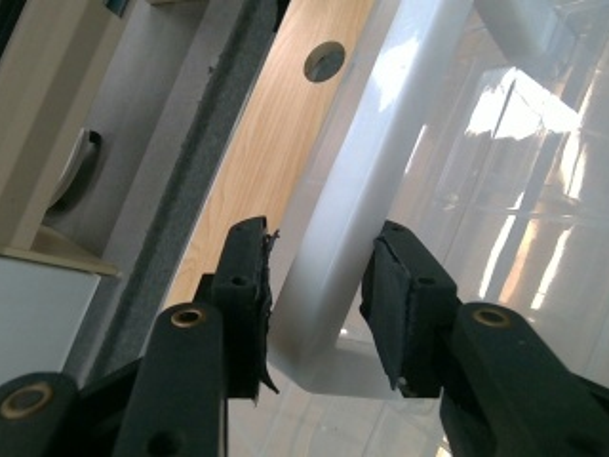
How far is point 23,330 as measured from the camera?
1224 millimetres

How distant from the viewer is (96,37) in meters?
1.191

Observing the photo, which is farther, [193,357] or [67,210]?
[67,210]

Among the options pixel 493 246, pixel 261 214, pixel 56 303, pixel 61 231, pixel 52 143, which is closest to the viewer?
pixel 493 246

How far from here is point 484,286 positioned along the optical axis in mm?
271

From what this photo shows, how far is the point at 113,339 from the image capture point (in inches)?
54.30

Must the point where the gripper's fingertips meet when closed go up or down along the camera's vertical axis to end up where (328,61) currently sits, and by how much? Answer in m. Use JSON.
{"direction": "up", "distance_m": 0.186}

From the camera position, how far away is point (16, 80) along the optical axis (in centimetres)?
105.9

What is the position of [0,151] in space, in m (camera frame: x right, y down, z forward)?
(-0.840, -0.213, 1.077)

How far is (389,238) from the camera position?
9.5 centimetres

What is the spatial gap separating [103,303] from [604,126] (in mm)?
1498

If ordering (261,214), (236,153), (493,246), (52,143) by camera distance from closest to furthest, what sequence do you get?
(493,246), (261,214), (236,153), (52,143)

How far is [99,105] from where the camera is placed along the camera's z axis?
1.816 meters

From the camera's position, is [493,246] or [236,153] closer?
[493,246]

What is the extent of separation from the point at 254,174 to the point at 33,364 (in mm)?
1268

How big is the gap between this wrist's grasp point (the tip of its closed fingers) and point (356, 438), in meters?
0.268

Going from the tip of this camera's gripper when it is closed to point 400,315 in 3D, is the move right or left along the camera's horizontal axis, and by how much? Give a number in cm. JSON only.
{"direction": "right", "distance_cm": 1.7}

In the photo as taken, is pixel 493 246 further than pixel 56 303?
No

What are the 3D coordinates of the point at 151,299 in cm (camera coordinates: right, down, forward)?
(-51.0, 23.7, 133.7)

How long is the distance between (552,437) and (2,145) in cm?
136.4

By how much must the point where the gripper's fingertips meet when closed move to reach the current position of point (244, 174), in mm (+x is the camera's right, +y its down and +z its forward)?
(-69, -68, 346)

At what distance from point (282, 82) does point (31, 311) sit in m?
1.202

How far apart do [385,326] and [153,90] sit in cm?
176.9

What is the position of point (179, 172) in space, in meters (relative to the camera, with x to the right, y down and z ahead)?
(-0.441, -0.198, 1.428)

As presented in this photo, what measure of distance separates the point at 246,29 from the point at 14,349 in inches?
51.31

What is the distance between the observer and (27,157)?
3.707 feet

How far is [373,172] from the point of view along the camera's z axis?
0.096 meters
